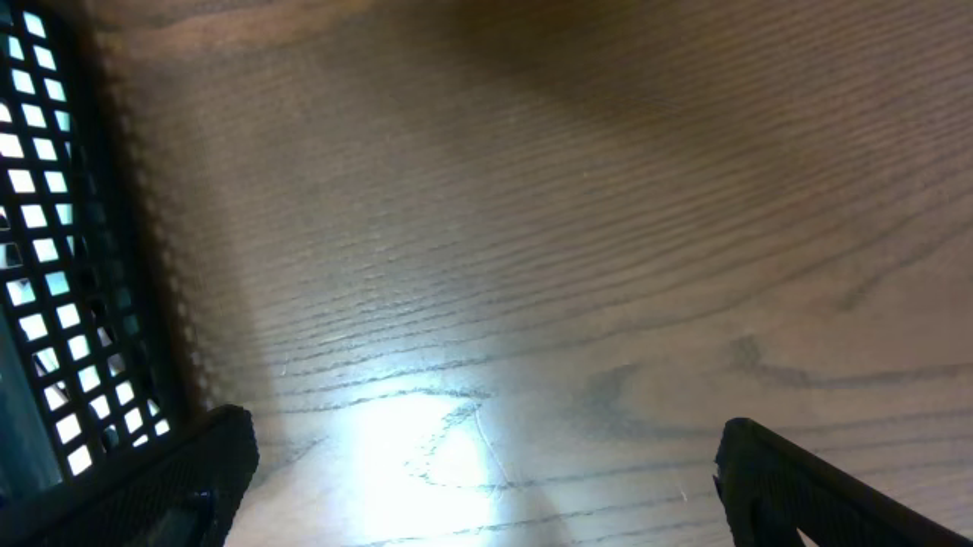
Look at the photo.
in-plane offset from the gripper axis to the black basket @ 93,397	left: 14.3 cm and down: 4.6 cm
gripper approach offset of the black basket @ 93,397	7.1 cm
